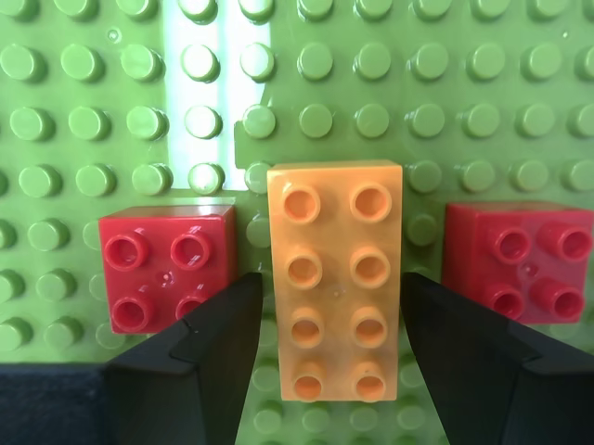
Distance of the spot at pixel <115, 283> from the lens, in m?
About 0.097 m
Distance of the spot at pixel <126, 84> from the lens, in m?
About 0.104 m
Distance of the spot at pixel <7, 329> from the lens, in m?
About 0.116 m
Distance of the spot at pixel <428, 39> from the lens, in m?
About 0.102 m
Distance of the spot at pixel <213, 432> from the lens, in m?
About 0.065 m
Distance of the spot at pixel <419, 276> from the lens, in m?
About 0.102 m
